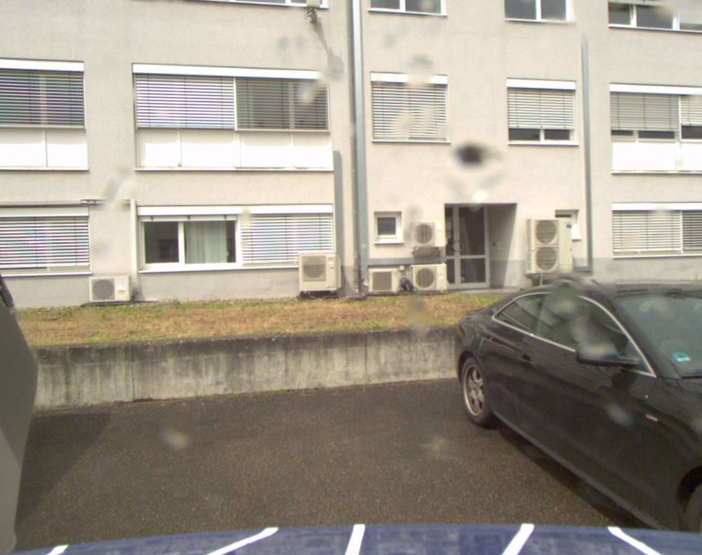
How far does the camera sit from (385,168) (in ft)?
38.0

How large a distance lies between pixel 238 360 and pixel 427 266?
682 centimetres

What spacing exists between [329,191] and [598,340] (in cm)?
903

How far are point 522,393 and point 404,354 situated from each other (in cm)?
266

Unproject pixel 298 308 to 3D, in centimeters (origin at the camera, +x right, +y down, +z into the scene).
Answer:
(-109, 65, 1041)

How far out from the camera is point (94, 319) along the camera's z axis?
31.8ft

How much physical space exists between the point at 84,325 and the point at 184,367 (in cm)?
419

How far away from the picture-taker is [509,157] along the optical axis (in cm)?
1209

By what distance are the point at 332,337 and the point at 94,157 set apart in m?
7.27

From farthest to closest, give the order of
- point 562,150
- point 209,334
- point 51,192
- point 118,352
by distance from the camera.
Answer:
point 562,150, point 51,192, point 209,334, point 118,352

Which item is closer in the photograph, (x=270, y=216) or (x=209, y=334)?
(x=209, y=334)

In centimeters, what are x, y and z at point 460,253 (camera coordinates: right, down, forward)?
(305, -67, 1376)

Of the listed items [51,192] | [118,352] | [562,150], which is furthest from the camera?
[562,150]

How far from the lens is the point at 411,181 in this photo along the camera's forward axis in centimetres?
1174

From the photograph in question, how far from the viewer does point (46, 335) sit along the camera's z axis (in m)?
8.01

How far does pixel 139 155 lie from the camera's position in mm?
10908

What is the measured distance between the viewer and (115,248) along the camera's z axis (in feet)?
35.2

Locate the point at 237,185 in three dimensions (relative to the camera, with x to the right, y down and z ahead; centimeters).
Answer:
(-252, -203, 1110)

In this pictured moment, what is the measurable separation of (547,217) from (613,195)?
191 centimetres

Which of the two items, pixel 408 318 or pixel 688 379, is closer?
pixel 688 379

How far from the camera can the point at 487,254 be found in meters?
13.9

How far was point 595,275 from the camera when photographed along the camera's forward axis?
494 inches

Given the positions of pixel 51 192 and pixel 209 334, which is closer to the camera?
pixel 209 334
